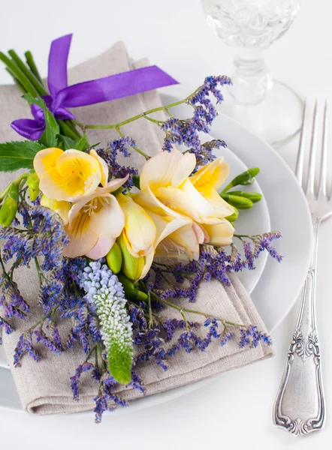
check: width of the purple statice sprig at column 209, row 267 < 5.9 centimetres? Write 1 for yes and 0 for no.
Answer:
1
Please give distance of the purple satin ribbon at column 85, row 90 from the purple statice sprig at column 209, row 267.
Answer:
About 17.4 centimetres apart.
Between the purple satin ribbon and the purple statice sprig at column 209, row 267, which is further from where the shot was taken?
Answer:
The purple satin ribbon is the farther one.
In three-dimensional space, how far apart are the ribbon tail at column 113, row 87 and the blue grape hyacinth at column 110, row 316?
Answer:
That's roughly 20.8 centimetres.
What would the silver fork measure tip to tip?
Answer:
close to 19.0 centimetres
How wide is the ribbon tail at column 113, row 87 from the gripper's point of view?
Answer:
roughly 1.6 centimetres
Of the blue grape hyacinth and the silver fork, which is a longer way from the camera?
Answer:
The silver fork is more distant.
